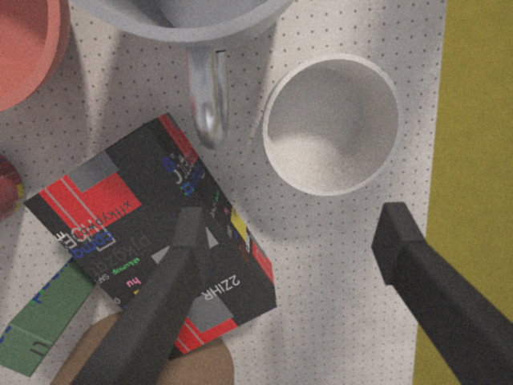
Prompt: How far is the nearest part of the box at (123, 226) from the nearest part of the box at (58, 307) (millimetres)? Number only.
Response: 27

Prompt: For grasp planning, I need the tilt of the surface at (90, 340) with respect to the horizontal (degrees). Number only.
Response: 89

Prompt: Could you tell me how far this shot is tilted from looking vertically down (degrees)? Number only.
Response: 20

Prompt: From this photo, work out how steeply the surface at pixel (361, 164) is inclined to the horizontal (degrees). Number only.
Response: 87

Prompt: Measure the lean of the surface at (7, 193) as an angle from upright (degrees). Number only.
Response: 0

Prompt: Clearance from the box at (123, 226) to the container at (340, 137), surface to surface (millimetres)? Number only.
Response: 41

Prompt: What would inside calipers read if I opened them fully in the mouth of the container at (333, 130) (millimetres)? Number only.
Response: 66

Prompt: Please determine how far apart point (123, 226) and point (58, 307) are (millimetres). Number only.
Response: 70

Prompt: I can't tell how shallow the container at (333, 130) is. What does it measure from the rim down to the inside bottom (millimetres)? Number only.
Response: 41

